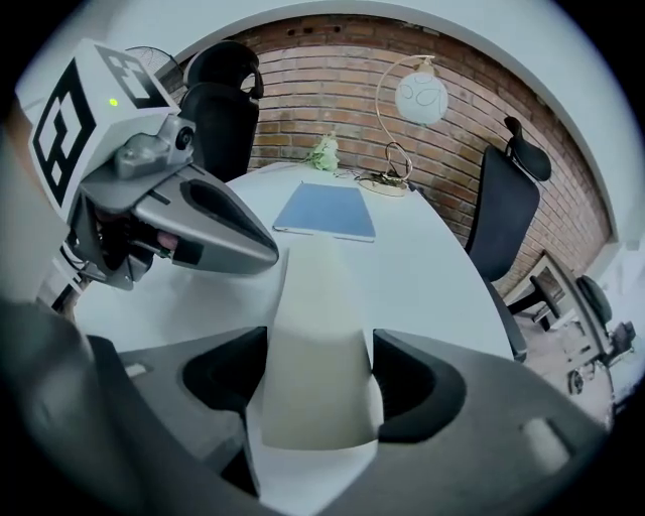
farther from viewpoint point (396, 301) vs point (283, 373):
point (396, 301)
far object point (221, 183) vs point (422, 178):
point (422, 178)
point (222, 191) depth estimate (millimetres):
112
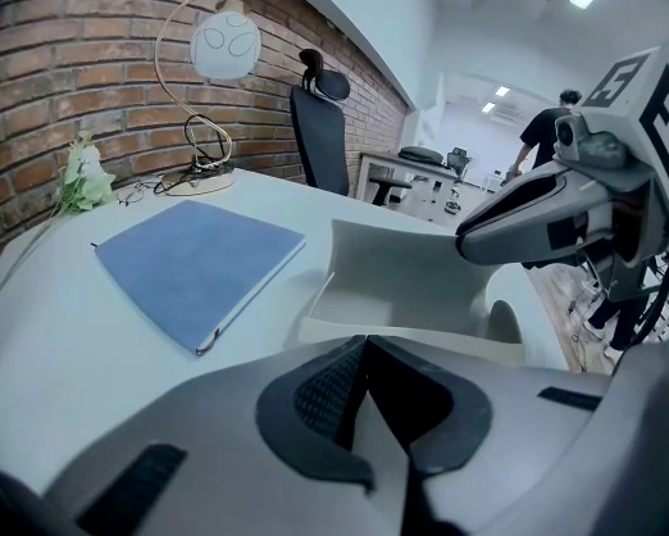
farther from viewpoint point (278, 162) vs the open tray seen at (390, 299):
point (278, 162)
far object point (205, 164) vs point (412, 260):
point (205, 164)
point (376, 341) depth estimate (millimetres):
99
